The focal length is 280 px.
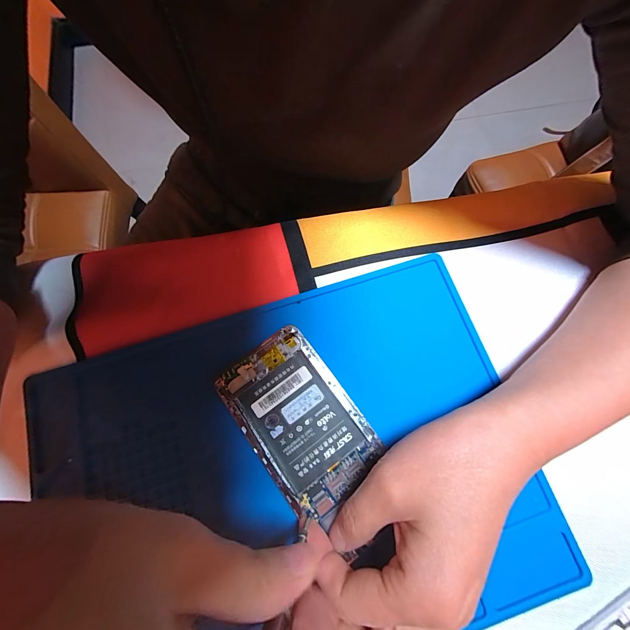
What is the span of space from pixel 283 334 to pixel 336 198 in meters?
0.23

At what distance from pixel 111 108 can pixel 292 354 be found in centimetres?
123.1

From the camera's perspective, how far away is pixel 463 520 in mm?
118

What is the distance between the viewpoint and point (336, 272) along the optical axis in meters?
0.22

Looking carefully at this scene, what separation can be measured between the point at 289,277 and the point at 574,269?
8.86 inches

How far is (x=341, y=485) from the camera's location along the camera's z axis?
17.4cm

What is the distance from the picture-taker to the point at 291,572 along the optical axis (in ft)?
0.34

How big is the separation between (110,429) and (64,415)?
1.27 inches

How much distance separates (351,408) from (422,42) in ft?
0.68

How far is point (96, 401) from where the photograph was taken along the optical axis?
0.19m

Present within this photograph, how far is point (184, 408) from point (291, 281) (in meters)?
0.12

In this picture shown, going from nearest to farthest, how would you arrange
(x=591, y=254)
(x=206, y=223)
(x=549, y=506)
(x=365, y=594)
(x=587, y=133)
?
(x=365, y=594) → (x=549, y=506) → (x=591, y=254) → (x=206, y=223) → (x=587, y=133)

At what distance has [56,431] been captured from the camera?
0.18 meters

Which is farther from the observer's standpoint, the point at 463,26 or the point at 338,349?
the point at 338,349

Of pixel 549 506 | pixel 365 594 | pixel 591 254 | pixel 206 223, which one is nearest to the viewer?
pixel 365 594

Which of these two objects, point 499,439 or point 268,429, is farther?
point 268,429

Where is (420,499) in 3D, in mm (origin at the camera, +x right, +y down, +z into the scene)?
(48, 85, 127)

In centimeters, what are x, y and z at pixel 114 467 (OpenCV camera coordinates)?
(-13.3, 10.1, 18.4)

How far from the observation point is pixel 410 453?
0.457ft

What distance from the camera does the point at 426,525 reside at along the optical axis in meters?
0.12

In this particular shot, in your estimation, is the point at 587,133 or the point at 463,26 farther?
the point at 587,133

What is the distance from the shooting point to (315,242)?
0.23 meters

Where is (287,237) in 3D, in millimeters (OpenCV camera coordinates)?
(-22, -64, 227)
